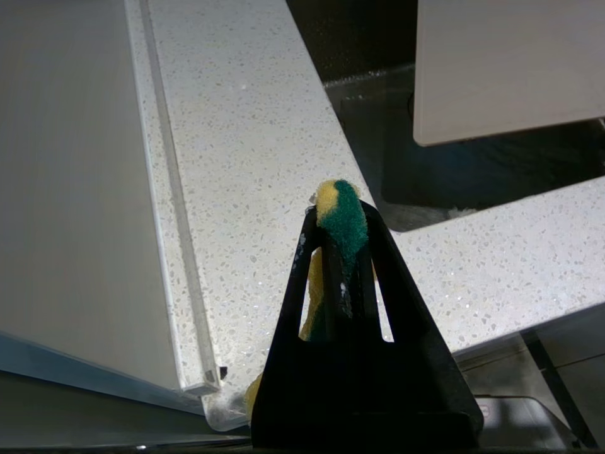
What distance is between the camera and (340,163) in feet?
1.213

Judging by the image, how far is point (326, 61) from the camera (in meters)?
0.676

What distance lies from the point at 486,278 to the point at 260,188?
199 mm

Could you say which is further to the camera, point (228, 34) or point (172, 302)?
point (228, 34)

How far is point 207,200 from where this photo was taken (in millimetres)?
355

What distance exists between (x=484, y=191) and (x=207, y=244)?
18.21 inches

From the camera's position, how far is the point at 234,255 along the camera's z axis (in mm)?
330

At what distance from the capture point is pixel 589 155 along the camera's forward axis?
65.7cm

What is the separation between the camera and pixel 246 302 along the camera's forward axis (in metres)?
0.310

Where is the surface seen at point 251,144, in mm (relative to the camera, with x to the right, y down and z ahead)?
(-48, -77, 384)

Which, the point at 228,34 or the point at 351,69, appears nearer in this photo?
the point at 228,34

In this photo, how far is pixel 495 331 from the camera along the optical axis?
295mm

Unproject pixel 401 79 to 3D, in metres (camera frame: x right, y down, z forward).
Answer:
(0.175, -0.260, 0.724)

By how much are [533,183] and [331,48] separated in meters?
0.382

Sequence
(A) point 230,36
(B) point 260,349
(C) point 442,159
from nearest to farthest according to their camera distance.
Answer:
(B) point 260,349
(A) point 230,36
(C) point 442,159

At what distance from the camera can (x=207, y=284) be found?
0.318 metres

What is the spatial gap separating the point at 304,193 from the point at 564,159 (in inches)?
20.55

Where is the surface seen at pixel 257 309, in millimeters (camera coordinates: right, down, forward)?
(-34, 62, 308)

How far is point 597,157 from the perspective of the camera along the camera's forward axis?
655 millimetres

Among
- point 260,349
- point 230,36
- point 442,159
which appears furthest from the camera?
point 442,159

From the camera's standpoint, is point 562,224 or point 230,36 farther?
point 230,36

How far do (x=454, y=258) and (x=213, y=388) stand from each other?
20.4 cm
